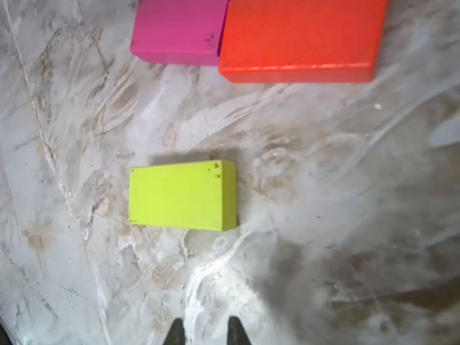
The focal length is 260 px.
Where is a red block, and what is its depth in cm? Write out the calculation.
Location: (300, 34)
Opposite edges: (225, 26), (383, 25)
Size in pixels = sqrt((383 - 225)^2 + (26 - 25)^2) = 158 px
Physical size: about 5.8 cm
Depth = focal length * physical size / size in pixels = 260 * 5.8 / 158 = 9.5 cm
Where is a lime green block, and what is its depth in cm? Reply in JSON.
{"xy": [184, 196], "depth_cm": 12.3}
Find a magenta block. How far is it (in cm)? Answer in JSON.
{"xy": [179, 20], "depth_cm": 12.5}
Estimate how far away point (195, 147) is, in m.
0.137
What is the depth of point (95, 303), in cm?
18.2
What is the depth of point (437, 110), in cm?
8.4
